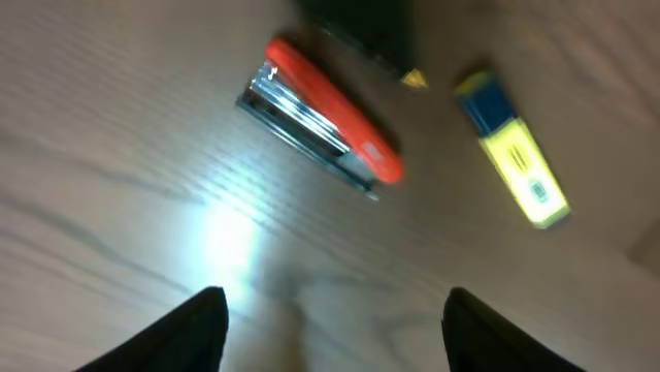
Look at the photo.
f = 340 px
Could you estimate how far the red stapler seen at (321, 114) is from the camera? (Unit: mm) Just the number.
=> 182
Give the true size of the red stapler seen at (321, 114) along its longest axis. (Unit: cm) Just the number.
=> 10.1
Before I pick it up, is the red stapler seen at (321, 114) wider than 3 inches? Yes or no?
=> No.
